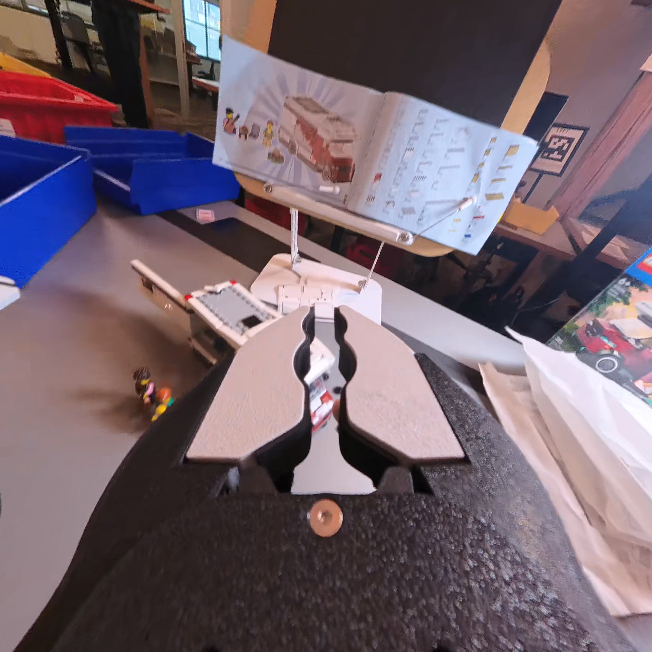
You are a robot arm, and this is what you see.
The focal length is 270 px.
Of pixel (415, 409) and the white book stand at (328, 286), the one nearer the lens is pixel (415, 409).
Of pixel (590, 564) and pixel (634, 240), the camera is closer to pixel (590, 564).
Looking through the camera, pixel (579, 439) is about 31.1 centimetres away.
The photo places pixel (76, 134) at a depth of 55.4 centimetres.
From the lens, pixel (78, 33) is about 295.5 centimetres away.
